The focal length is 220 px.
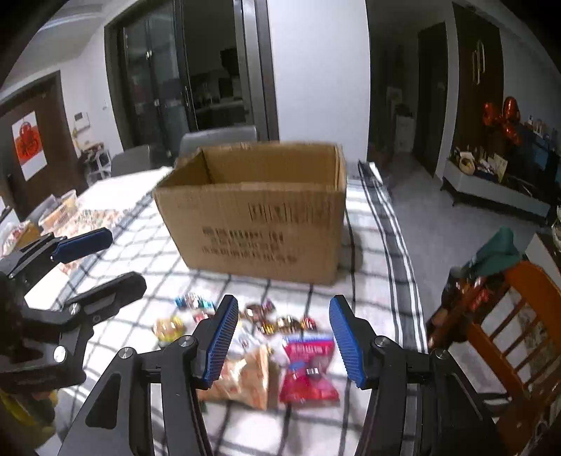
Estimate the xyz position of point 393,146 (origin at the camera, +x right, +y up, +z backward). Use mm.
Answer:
(1788, 1554, -2947)

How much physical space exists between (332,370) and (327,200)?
0.591 feet

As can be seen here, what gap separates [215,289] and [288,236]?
144mm

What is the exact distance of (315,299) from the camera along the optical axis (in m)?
0.278

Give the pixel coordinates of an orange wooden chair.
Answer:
(508, 336)

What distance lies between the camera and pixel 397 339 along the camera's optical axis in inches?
8.56

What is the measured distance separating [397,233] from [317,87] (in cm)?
117.4

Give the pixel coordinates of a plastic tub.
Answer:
[59,210]

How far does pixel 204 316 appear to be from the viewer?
9.89 inches

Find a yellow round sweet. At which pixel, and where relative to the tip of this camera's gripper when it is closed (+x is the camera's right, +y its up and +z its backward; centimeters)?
(168, 326), offset (-15.1, -7.4, -10.8)

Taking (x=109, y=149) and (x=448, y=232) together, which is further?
(x=109, y=149)

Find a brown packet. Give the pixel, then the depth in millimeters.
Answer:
[242,378], 171 millimeters

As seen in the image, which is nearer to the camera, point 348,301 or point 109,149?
point 348,301

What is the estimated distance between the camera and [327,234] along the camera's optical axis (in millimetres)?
224

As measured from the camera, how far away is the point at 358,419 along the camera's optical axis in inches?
6.12

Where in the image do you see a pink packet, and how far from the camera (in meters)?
[309, 368], 0.187 meters

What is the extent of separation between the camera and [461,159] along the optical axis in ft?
4.730

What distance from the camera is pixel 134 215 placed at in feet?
1.642

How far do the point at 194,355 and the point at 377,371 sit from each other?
6.8 cm

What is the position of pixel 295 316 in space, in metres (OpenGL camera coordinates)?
(0.014, -0.095, -0.262)

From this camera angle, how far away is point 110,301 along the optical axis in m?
0.082

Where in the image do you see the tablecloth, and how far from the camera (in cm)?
(379, 253), 33.0 cm

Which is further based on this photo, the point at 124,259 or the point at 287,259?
the point at 124,259
